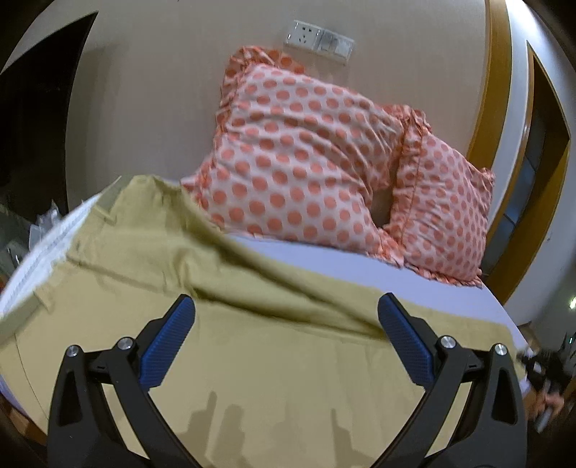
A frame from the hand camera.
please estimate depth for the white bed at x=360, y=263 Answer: The distance from the camera to the white bed at x=360, y=263 comes out to 44.4cm.
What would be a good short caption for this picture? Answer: Dotted pillows and a rumpled beige blanket
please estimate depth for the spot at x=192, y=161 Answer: From the lens, the spot at x=192, y=161 is about 55.1cm away.
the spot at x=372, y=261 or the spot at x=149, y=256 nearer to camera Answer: Of the spot at x=372, y=261 and the spot at x=149, y=256, the shallower in depth is the spot at x=149, y=256.
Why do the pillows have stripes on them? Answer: The pillows don't have stripes; they are covered in pale dots.
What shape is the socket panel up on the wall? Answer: It is a rectangle that is wider than it is tall.
